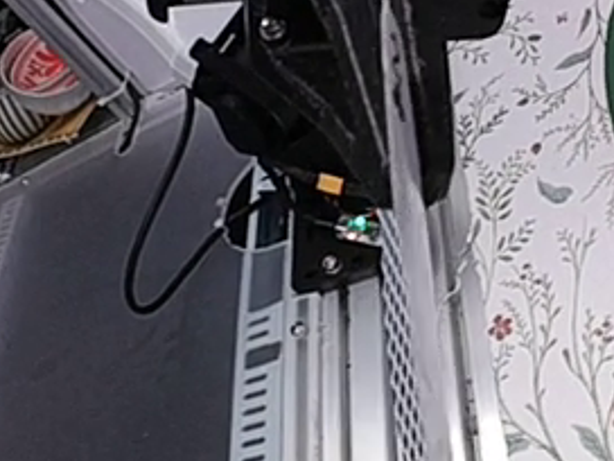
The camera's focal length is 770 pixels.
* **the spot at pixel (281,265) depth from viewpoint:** 21.2 inches.
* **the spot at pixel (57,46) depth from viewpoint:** 28.7 inches.
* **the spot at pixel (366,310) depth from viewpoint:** 18.6 inches.
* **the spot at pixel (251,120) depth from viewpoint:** 18.2 inches.
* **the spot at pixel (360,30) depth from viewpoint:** 5.3 inches.
